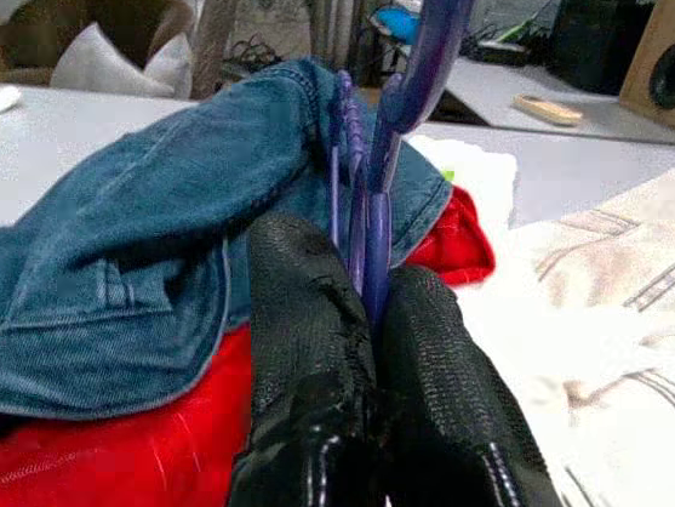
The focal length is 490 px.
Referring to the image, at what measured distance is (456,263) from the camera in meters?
0.26

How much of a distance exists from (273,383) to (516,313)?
20.7 cm

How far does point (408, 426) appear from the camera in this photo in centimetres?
6.2

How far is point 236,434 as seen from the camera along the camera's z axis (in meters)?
0.17

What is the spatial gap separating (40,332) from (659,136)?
0.89 metres

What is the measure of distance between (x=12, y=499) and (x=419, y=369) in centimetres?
15.5

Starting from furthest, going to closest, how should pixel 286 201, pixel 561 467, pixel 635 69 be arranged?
pixel 635 69, pixel 286 201, pixel 561 467

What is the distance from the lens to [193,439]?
17.3cm

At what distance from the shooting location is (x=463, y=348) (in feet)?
0.22

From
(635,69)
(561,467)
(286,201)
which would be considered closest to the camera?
(561,467)

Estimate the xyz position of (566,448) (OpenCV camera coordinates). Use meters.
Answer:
(0.071, 0.060, 0.157)

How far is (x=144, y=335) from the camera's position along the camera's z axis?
6.57 inches

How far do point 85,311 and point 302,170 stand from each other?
128 mm

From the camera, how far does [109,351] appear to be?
0.528ft

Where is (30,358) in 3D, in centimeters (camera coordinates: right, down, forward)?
(-9.7, 3.3, 15.7)

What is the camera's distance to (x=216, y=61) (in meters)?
1.30

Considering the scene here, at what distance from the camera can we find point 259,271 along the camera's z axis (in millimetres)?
80

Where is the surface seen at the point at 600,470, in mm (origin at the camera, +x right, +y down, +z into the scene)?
(79, 65, 154)

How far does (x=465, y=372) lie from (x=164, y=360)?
0.429 ft

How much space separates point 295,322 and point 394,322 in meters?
0.02

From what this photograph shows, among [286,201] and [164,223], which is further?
[286,201]

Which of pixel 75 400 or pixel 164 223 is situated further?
pixel 164 223

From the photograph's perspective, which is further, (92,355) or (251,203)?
(251,203)
